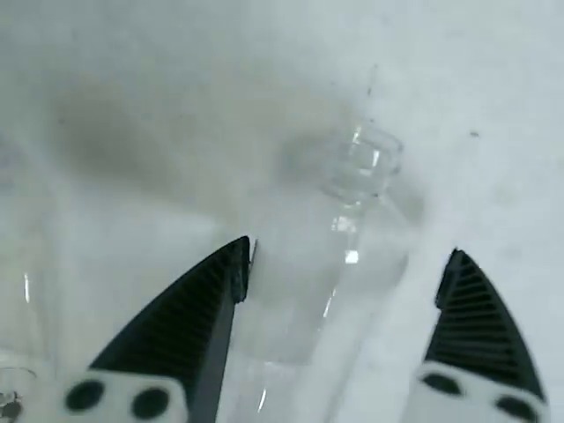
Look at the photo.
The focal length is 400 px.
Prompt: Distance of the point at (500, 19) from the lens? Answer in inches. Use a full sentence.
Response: The point at (500, 19) lies at roughly 4.1 in from the camera.

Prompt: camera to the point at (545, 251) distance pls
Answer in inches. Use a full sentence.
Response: From the look of it, the point at (545, 251) is 5.2 in from the camera.

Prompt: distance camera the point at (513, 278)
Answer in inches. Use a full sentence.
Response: From where the picture was taken, the point at (513, 278) is about 5.4 in away.

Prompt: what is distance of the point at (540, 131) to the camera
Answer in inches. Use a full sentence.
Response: From where the picture was taken, the point at (540, 131) is about 4.6 in away.

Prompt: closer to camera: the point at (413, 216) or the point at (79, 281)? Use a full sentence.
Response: Between the point at (413, 216) and the point at (79, 281), the one that comes first in depth is the point at (413, 216).

